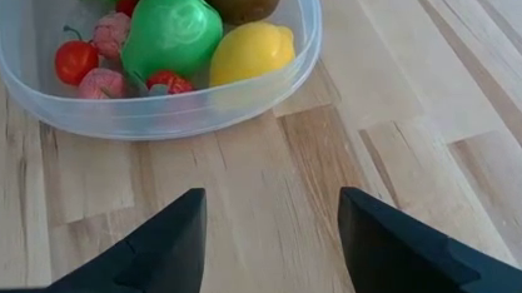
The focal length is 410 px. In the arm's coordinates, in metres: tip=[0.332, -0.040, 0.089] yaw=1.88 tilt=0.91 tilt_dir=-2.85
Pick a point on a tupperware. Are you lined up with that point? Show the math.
Tupperware: pixel (155, 123)
Going straight down, the gripper lands at: (256, 284)
Offset right in the picture: about -0.051 m
Offset up in the picture: about 0.071 m
Picture right, in the arm's axes = (cos(yaw), sin(yaw)) = (cos(1.88), sin(1.88)) = (-0.304, 0.953)
Picture up, in the arm's axes = (-sin(yaw), cos(yaw)) = (-0.953, -0.304)
Move = offset right * picture right + offset up * picture up = -0.051 * (-0.304, 0.953) + 0.071 * (-0.953, -0.304) = (-0.052, -0.070) m
Goal = tip + move = (0.332, -0.040) + (-0.052, -0.070) = (0.280, -0.110) m
Distance to move = sqrt((-0.052)^2 + (-0.070)^2) = 0.087 m
Lined up (within 0.02 m)? 0.087 >= 0.02, so no
